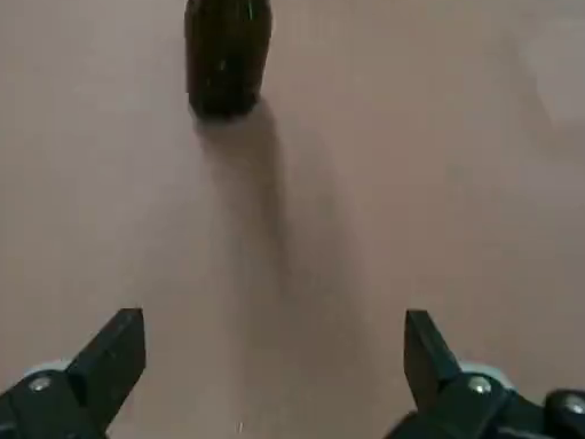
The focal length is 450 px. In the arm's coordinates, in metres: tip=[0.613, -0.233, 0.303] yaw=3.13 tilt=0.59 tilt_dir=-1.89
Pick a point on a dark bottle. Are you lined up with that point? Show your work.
Dark bottle: pixel (228, 20)
Where the gripper would land: (235, 354)
Offset right in the picture ~ -0.032 m
Offset up in the picture ~ 0.270 m
Picture right, in the arm's axes = (cos(yaw), sin(yaw)) = (cos(3.13), sin(3.13)) = (-1.000, 0.012)
Picture up, in the arm's axes = (-sin(yaw), cos(yaw)) = (-0.012, -1.000)
Move = offset right * picture right + offset up * picture up = -0.032 * (-1.000, 0.012) + 0.270 * (-0.012, -1.000) = (0.029, -0.270) m
New position = tip + move = (0.613, -0.233) + (0.029, -0.270) = (0.642, -0.503) m
Length of the move = sqrt(0.029**2 + (-0.270)**2) = 0.272 m
Lined up (within 0.02 m)? 0.272 >= 0.02, so no
